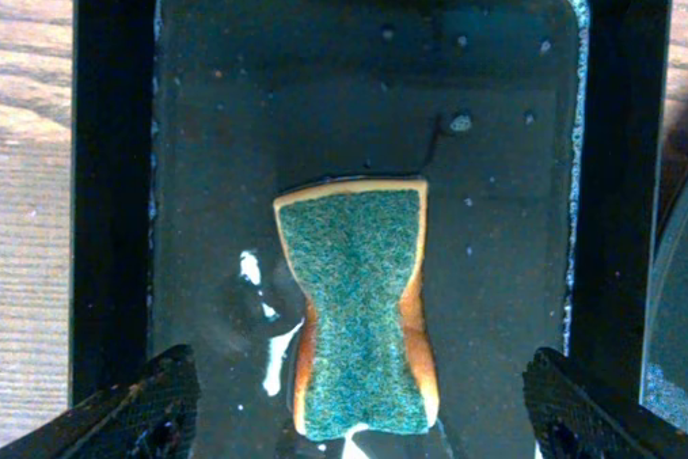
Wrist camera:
Operator: Give the fingertip-relative position of the sponge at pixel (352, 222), gripper frame. No need to be exact.
Robot: The fingertips need to go 3 mm to the left, 5 mm up and 62 mm forward.
